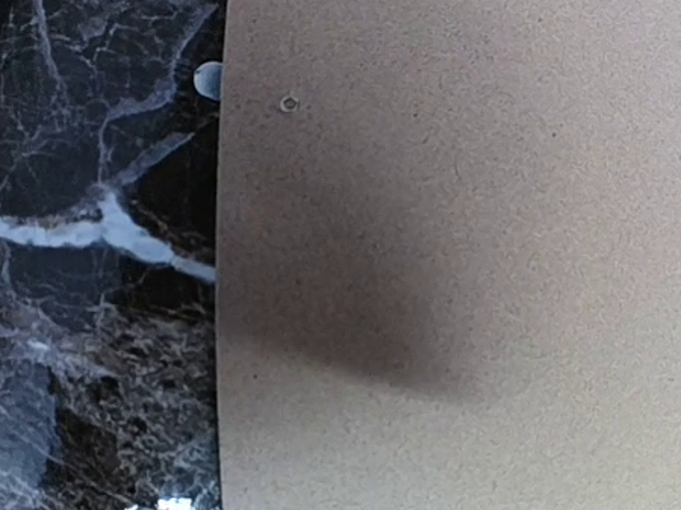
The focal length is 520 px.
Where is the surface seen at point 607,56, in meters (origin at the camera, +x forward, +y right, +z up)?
(0.124, 0.074, 0.056)

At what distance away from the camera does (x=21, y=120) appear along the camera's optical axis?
88 mm

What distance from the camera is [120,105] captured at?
9.4 cm

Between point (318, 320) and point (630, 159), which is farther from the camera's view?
point (630, 159)

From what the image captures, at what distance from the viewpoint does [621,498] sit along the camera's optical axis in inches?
5.68

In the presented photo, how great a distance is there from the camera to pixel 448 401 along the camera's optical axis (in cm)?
12.1

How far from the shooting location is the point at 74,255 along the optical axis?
0.10 metres

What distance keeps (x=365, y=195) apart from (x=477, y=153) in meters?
0.03

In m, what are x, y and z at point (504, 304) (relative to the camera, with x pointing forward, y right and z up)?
(0.123, 0.040, -0.012)

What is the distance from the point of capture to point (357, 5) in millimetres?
105

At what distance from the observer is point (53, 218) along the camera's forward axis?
93 millimetres

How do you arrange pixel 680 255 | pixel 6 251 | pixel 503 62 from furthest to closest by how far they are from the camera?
1. pixel 680 255
2. pixel 503 62
3. pixel 6 251

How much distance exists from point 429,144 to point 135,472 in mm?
99

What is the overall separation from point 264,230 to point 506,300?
6.1cm

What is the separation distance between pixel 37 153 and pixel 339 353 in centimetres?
7.6

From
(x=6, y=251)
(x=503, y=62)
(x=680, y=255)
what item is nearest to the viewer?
(x=6, y=251)

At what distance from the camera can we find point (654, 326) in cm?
13.9

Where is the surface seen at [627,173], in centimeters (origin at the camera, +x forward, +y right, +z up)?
(13.0, 8.0, 2.4)

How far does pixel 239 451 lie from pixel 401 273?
0.173ft

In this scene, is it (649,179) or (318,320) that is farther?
(649,179)

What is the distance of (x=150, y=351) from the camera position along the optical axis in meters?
0.10

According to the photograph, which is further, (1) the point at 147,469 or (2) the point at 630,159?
(2) the point at 630,159
